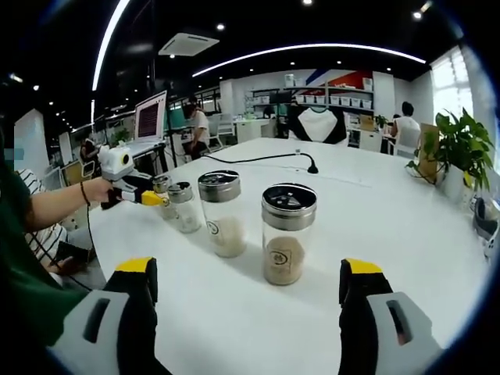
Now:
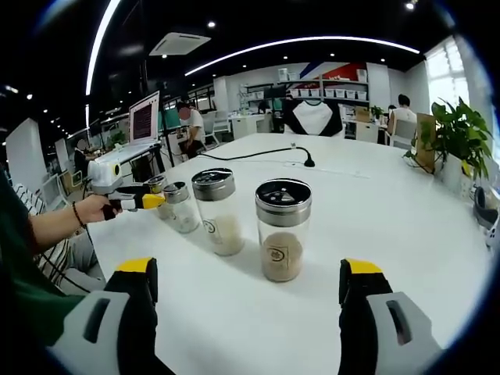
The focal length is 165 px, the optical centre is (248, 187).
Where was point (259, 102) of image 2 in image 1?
[265, 107]
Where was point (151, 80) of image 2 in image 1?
[159, 80]
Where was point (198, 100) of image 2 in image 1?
[204, 102]
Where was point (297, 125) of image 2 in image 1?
[301, 131]
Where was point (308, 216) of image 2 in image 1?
[312, 221]
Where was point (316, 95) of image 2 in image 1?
[322, 102]
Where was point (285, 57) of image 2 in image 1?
[292, 63]
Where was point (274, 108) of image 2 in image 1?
[279, 114]
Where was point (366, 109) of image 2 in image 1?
[370, 118]
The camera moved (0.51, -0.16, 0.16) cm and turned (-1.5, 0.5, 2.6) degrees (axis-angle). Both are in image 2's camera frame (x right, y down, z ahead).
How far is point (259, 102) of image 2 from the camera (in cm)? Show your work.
Match in image 1: (265, 107)
Lens distortion: too large to triangulate
Depth ≈ 504.4 cm
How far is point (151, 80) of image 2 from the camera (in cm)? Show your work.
Match in image 1: (159, 80)
Lens distortion: too large to triangulate
Depth ≈ 138.2 cm
